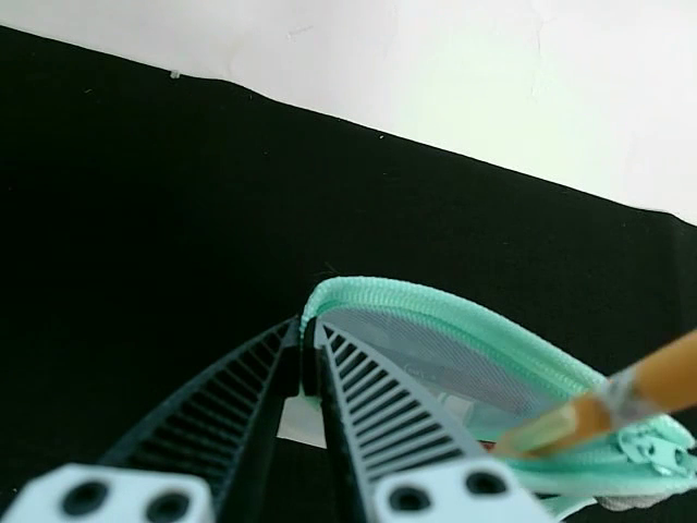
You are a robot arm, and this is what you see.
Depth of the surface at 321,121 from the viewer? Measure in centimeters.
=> about 28.4 cm
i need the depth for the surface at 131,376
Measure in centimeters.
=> about 23.3 cm
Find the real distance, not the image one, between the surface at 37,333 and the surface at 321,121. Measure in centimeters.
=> about 18.1 cm
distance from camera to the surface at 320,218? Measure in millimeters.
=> about 264 mm
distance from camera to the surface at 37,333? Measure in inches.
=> about 9.1 in
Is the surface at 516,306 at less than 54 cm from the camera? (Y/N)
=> Y
